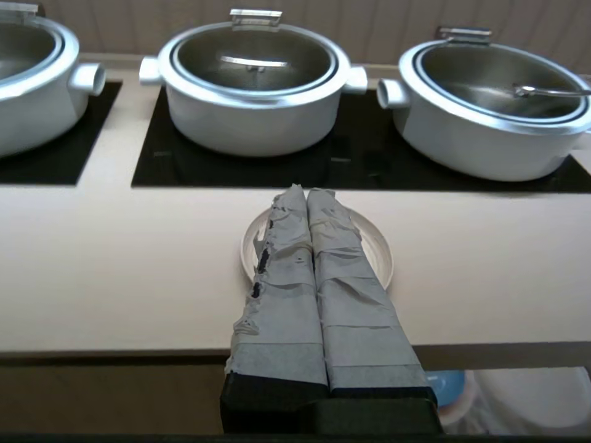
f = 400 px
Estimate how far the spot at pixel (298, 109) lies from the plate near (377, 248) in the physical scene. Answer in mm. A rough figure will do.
About 249 millimeters

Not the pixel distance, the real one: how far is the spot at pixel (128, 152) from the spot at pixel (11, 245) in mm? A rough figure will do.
About 241 millimeters

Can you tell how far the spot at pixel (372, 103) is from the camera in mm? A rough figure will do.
About 869 millimeters

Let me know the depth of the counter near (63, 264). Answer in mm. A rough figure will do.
About 497 millimeters

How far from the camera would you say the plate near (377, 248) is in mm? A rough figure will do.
About 552 millimeters

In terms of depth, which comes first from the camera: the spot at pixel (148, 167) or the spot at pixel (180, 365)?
The spot at pixel (180, 365)

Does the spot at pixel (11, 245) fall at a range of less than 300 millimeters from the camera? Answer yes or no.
No

